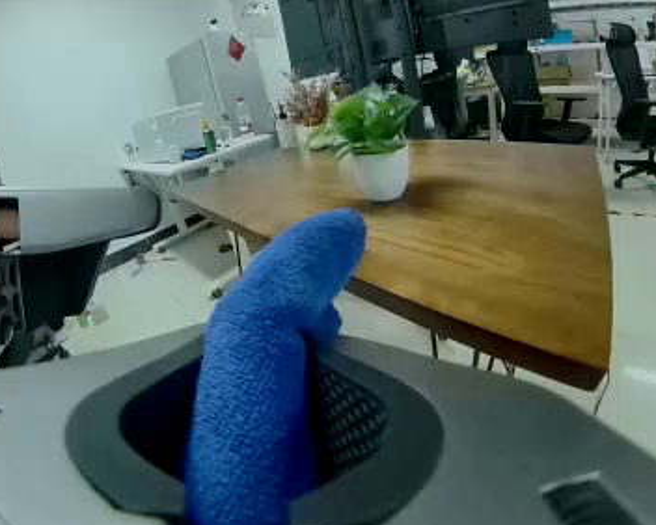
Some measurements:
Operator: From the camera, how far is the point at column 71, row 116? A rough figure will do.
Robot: about 49 in
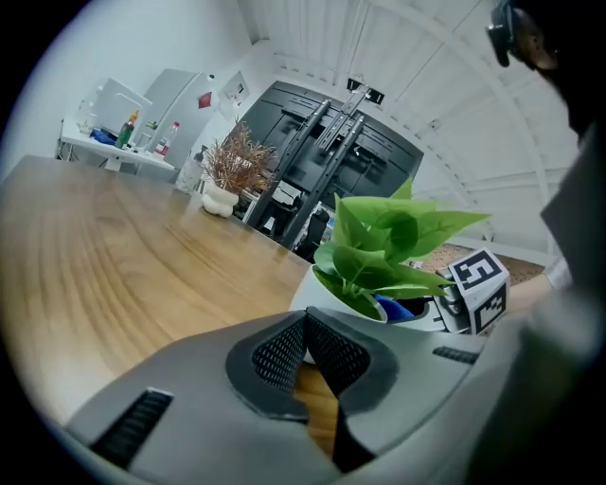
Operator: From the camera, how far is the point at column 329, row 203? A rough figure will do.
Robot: about 29 in
